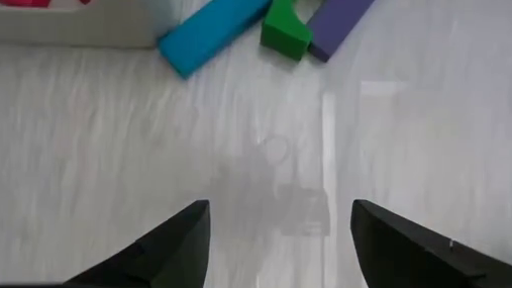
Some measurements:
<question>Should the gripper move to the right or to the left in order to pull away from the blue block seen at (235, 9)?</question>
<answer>right</answer>
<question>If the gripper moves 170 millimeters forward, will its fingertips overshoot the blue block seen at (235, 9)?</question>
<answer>yes</answer>
